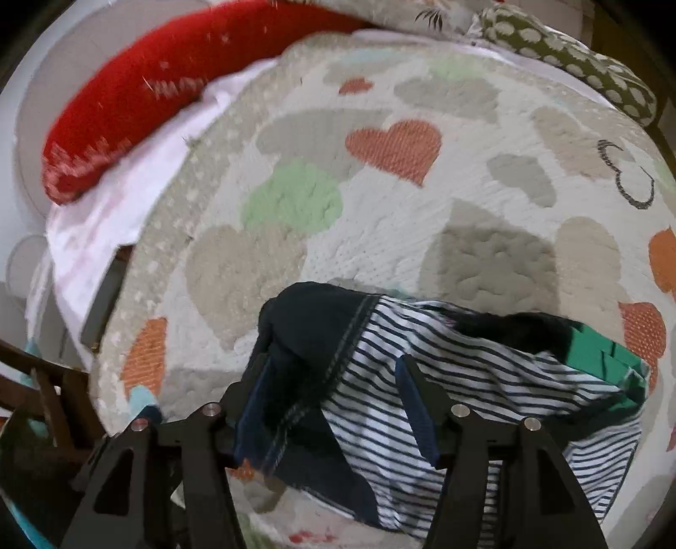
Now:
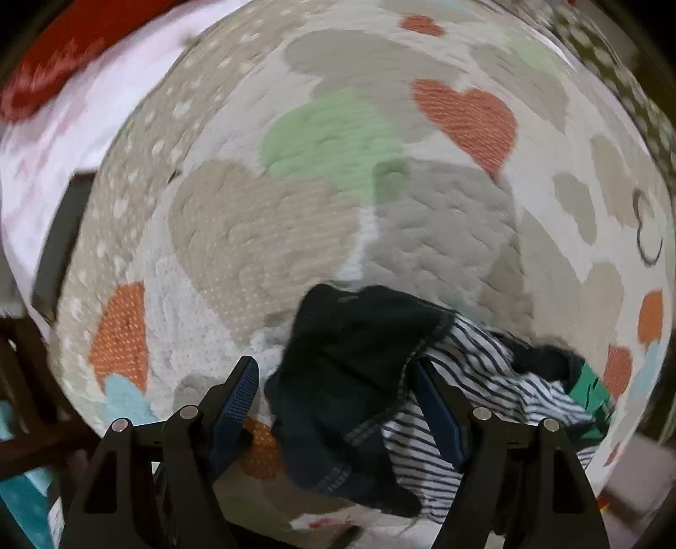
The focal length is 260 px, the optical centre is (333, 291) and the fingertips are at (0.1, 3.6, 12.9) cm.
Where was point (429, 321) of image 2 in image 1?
[352, 303]
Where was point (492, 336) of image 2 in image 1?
[425, 309]
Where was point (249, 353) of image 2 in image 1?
[232, 356]
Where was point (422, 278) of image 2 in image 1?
[359, 278]
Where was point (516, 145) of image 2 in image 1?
[441, 151]
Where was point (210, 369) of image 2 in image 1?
[205, 372]
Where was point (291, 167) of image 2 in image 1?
[260, 221]
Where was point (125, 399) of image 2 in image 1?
[143, 405]
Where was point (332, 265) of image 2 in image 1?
[288, 282]
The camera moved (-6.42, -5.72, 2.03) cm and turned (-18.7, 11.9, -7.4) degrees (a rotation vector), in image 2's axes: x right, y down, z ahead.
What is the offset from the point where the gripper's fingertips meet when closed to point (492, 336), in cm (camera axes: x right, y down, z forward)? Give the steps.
Match in image 1: (425, 309)
Lens distortion: too large to triangulate
Depth ≈ 12.3 cm
Right of the camera ≈ 8.8 cm
Down from the camera ≈ 2.5 cm
From the fingertips = (right, down, depth) − fingertips = (8.8, 2.5, 12.3) − (0.1, 3.6, 12.9) = (8.7, -1.1, -0.6) cm
Between the fingers? no
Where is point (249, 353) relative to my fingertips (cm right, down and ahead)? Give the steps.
Match in image 1: (232, 356)
Lens distortion: small
Corrected for the turn = (232, 356) rotated by (18.7, -11.9, 7.4) degrees = (163, 254)
Parallax in y = 254 − 353 = -99 px
Pixels from centre = 254 − 291 = -37 px
Depth = (focal length × move down − pixels from centre × move ahead) ÷ parallax = (260 × (-5.72) − (-37) × 2.03) ÷ (-99) = (-1487.2 − (-75.11)) ÷ (-99) = -1412.09 ÷ (-99) = 14.3 cm
Right of the camera ≈ -4.8 cm
Down from the camera ≈ 3.6 cm
From the fingertips = (right, down, depth) − fingertips = (-4.8, 3.6, 14.3) − (0.1, 3.6, 12.9) = (-4.9, 0.0, 1.4) cm
Between the fingers? maybe
